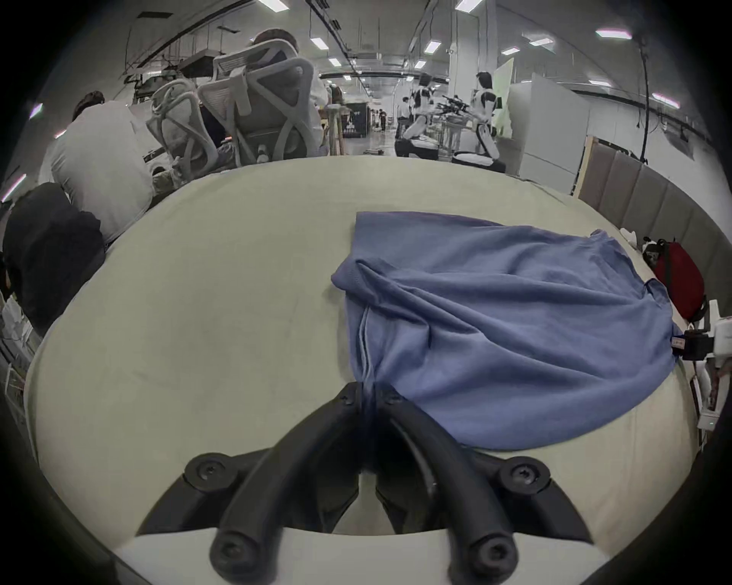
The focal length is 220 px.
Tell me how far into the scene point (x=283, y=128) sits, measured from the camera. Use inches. 28.7
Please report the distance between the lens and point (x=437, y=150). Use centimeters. 286.6
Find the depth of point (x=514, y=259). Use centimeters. 22.2
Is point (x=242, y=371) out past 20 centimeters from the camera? no
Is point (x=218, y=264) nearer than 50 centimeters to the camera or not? yes
